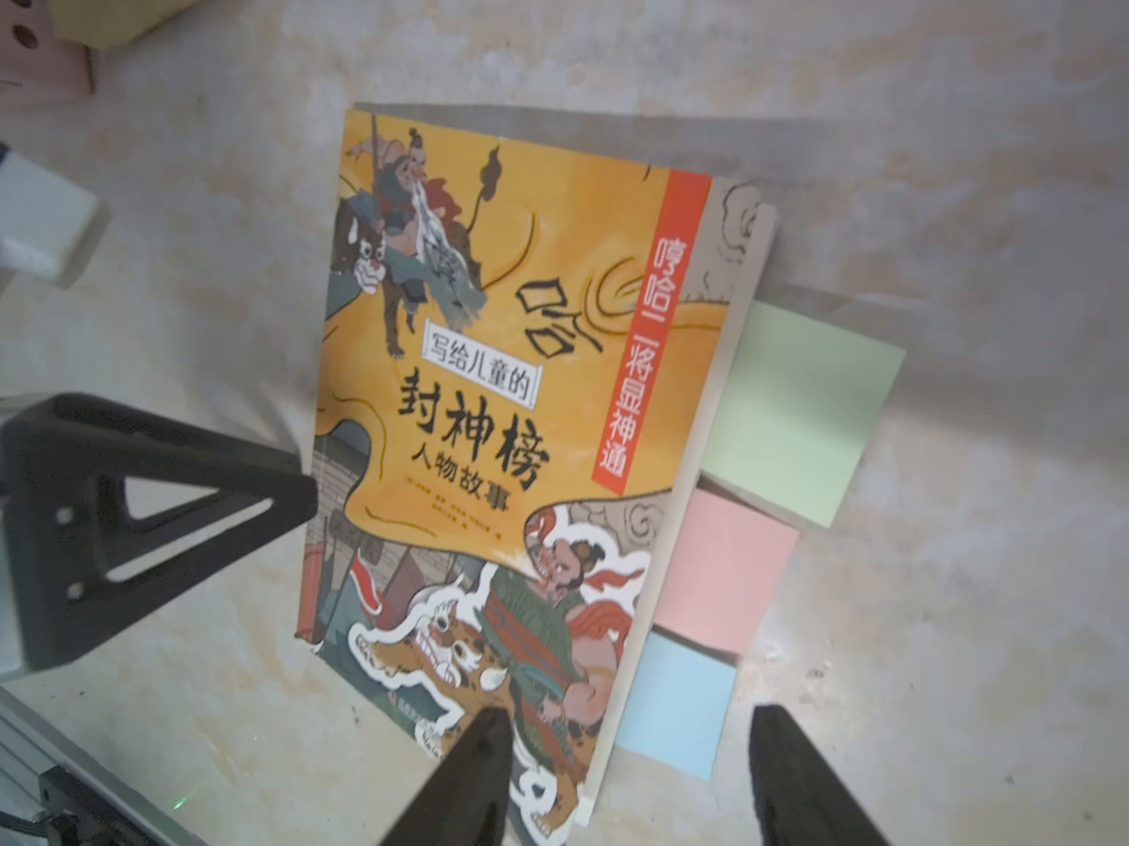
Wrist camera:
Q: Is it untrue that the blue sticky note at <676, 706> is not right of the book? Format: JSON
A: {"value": "yes"}
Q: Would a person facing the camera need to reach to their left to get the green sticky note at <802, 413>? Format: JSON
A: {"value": "yes"}
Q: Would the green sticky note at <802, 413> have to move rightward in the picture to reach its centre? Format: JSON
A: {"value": "no"}
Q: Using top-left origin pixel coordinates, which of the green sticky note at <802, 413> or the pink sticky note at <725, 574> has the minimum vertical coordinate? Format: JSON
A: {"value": "the green sticky note"}
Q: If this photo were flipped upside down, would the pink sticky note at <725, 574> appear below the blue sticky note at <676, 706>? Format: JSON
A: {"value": "yes"}
